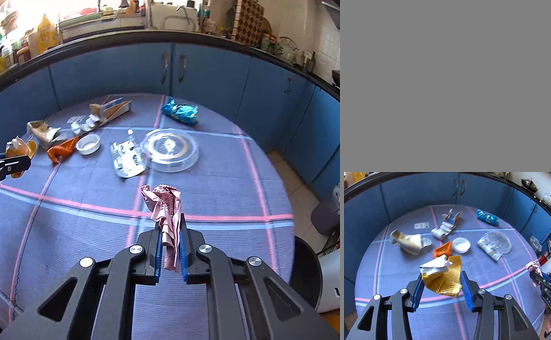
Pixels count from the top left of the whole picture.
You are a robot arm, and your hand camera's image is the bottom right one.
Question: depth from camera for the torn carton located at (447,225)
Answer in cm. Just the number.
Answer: 24.3

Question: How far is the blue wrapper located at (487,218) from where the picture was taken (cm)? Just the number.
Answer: 28.9

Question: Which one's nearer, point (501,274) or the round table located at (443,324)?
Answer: round table located at (443,324)

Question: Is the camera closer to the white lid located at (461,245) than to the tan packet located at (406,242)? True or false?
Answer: false

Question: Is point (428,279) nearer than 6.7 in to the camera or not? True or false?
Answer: true

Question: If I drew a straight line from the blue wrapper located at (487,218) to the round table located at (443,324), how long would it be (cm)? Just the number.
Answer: 33.1

